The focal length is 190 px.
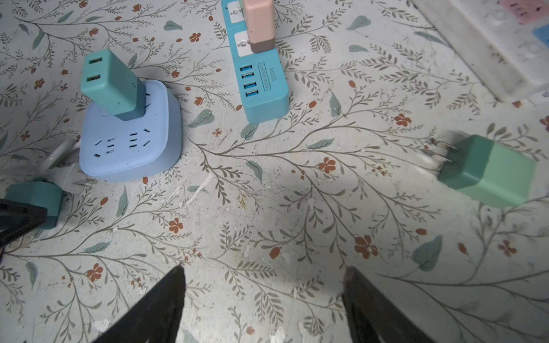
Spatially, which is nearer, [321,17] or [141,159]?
[141,159]

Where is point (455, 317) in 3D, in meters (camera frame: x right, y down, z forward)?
(0.146, 0.108, 0.147)

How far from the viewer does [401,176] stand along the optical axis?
0.182 metres

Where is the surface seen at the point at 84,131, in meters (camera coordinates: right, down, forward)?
(-0.193, -0.035, 0.206)

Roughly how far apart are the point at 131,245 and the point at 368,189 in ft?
0.784

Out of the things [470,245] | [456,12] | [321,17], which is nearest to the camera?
[470,245]

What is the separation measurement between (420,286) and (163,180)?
0.255 meters

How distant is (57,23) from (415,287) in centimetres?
58.1

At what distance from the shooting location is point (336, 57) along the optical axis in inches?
9.10

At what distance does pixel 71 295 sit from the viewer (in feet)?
0.610

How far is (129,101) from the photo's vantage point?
0.597ft

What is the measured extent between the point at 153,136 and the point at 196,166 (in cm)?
5.0

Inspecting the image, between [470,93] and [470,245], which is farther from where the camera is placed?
[470,93]

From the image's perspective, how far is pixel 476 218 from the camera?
0.541ft

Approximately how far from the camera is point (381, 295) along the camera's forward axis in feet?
0.244

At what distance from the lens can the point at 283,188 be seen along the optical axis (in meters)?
0.193

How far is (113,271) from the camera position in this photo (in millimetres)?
188
